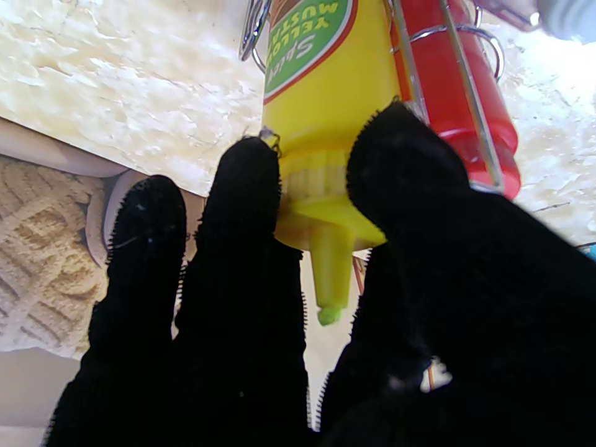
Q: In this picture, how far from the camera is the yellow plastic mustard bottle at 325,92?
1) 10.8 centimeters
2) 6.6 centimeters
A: 1
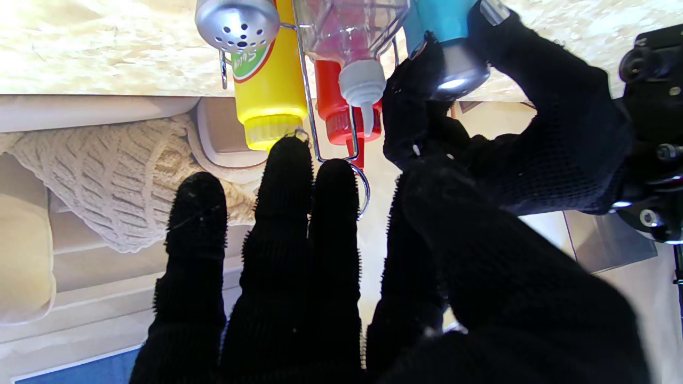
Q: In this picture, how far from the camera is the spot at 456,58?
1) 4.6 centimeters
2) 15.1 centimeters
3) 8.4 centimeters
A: 2
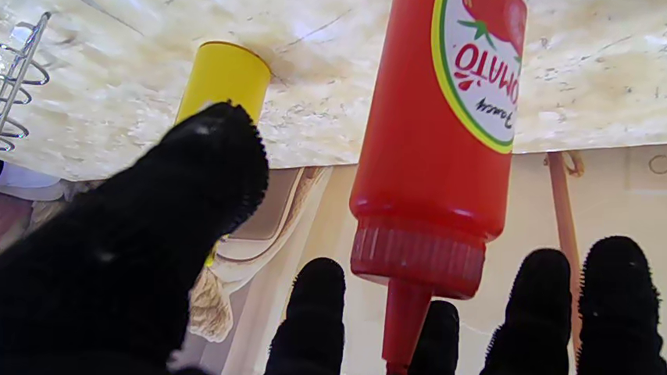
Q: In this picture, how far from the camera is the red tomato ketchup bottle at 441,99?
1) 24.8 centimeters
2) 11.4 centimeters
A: 2
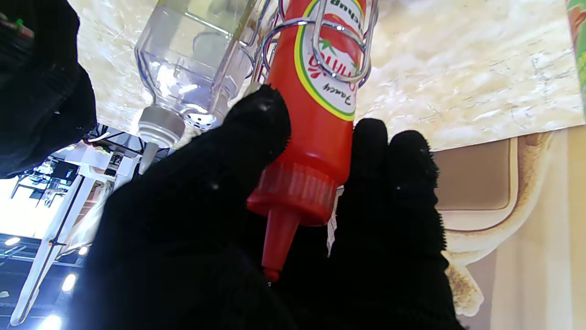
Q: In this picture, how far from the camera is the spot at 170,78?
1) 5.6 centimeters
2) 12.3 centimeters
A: 2
